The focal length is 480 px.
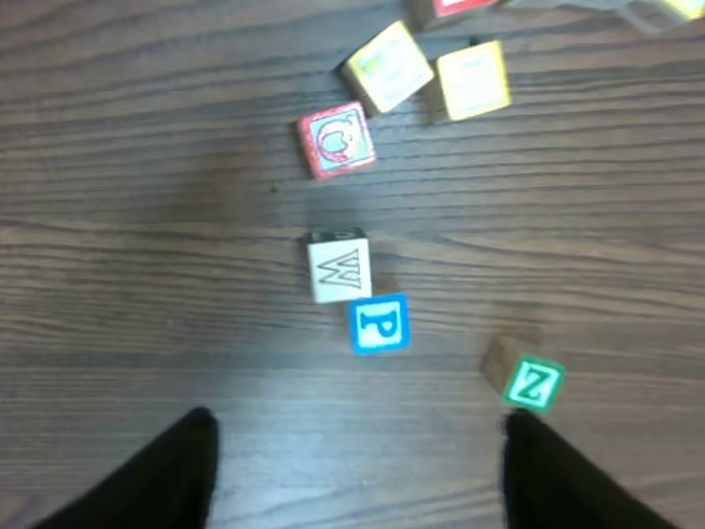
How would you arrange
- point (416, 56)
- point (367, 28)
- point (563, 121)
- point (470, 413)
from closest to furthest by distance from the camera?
1. point (416, 56)
2. point (367, 28)
3. point (563, 121)
4. point (470, 413)

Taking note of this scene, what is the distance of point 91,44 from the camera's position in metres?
0.22

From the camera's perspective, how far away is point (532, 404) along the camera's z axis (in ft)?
0.88

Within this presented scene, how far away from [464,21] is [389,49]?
0.173 feet

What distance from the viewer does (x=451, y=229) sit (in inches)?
10.51

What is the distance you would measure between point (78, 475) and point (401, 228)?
0.23 meters

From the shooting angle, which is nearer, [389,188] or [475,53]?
[475,53]

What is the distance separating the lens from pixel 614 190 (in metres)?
0.27

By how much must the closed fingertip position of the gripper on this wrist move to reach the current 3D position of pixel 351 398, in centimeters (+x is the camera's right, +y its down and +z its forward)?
(0.0, 4.6, 19.0)

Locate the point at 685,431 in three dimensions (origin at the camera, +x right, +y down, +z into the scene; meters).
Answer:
(0.228, 0.115, 0.323)

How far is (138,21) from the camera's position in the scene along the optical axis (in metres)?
0.22

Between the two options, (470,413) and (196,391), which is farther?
(470,413)

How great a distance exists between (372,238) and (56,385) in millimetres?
192

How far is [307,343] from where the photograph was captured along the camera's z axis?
273 mm

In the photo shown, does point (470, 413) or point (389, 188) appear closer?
point (389, 188)

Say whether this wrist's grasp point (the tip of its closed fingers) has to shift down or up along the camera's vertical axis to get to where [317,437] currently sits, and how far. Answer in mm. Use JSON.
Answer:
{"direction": "down", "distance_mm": 71}

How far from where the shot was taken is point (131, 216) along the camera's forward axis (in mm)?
244

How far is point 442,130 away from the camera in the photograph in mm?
253

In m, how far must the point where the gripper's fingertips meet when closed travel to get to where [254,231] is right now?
0.17

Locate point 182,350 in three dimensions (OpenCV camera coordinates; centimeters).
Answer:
(-9.4, 4.8, 26.5)

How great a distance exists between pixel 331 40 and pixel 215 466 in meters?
0.21

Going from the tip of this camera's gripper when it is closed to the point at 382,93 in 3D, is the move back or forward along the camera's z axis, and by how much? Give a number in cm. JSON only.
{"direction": "forward", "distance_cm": 12.0}

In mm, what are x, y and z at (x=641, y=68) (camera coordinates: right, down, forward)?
(158, -107, 258)

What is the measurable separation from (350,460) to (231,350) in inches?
4.05

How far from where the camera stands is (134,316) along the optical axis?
257 mm

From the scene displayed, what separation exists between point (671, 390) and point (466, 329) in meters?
0.15

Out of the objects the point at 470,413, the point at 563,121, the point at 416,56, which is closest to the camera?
the point at 416,56
